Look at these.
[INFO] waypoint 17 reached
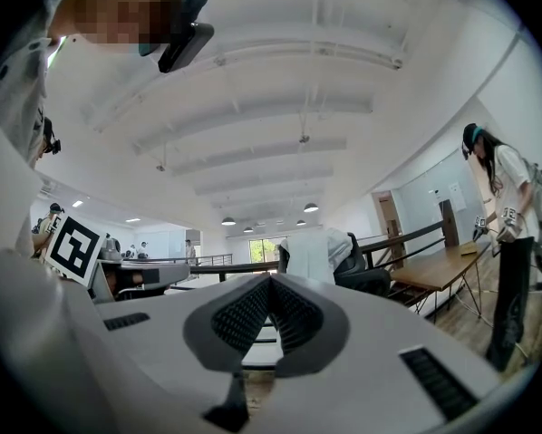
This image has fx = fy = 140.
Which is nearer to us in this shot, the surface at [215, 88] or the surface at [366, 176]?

surface at [215, 88]

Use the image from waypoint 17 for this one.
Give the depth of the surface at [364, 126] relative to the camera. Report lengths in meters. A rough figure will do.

2.6

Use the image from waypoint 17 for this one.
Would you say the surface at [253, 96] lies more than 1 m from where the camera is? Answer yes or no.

Yes

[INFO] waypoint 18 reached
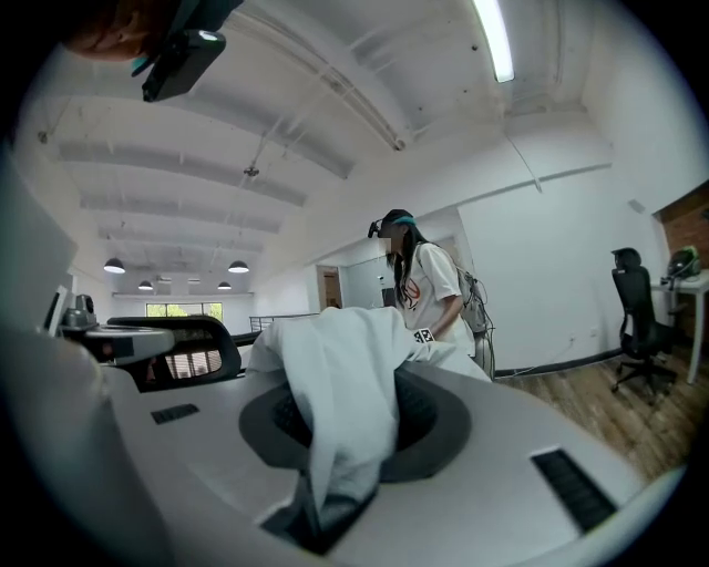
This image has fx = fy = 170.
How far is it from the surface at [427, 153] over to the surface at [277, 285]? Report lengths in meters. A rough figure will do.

5.5

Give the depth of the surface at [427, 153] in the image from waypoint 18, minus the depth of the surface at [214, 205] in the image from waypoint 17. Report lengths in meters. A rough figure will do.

-4.2

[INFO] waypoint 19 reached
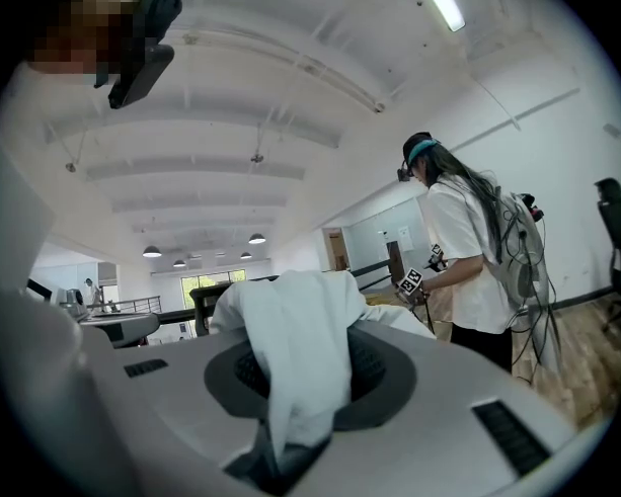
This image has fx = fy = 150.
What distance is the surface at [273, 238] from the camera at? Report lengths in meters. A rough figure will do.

7.1

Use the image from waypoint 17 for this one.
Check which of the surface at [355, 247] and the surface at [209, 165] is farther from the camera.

surface at [209, 165]

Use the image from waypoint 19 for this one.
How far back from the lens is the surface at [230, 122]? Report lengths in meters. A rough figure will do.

1.9

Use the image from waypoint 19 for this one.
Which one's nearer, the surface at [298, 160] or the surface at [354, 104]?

surface at [354, 104]

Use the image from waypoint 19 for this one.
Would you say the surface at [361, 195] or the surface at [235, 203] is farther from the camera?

surface at [235, 203]

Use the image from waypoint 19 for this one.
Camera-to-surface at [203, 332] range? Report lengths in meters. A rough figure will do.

0.4

